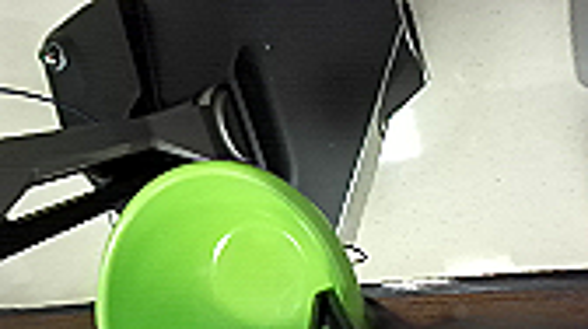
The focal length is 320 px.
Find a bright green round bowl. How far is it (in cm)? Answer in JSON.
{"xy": [222, 253], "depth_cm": 18.1}
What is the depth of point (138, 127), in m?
0.320
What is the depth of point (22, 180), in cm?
23.9
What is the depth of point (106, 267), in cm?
15.3
